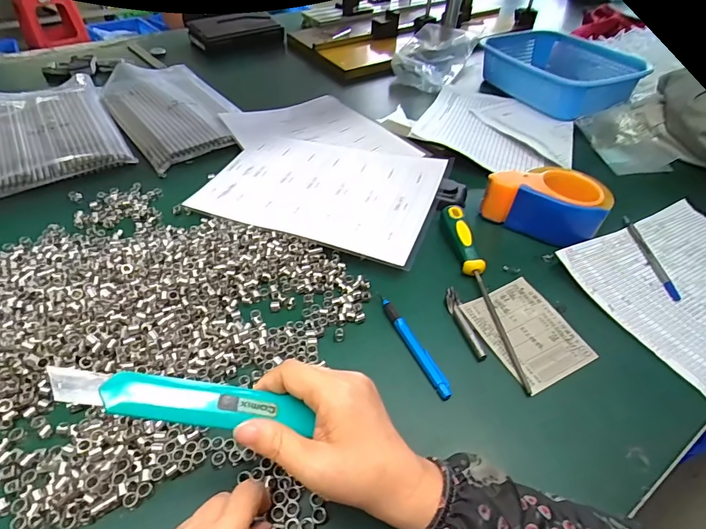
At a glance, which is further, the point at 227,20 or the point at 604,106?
the point at 227,20

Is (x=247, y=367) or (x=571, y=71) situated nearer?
(x=247, y=367)

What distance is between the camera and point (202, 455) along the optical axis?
1.074 ft

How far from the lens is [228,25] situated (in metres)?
1.003

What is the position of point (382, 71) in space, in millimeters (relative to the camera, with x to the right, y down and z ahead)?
(64, -423, 918)

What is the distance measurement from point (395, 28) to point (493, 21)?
34.7 cm

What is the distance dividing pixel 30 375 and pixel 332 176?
39.9 centimetres

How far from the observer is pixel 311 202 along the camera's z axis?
53.5 centimetres

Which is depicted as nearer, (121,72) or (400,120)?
(400,120)

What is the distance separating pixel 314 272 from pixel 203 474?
224 millimetres

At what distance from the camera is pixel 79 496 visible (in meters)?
0.302

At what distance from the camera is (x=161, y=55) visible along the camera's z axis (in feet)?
3.099

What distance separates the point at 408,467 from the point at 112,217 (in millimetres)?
479

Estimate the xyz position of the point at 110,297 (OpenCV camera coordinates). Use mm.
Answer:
(-238, 32, 412)

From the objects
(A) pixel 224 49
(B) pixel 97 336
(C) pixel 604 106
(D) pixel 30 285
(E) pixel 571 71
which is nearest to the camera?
(B) pixel 97 336

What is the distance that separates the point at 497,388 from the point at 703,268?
12.84 inches

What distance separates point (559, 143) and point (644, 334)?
1.301 ft

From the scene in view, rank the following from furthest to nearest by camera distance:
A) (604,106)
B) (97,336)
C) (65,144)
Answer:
(604,106)
(65,144)
(97,336)

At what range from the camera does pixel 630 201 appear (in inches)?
24.29

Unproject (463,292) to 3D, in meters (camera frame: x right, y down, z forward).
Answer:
(0.124, 0.031, 0.469)

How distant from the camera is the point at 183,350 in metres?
0.386

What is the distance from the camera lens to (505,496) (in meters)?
0.248

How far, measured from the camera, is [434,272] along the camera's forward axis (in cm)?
47.7
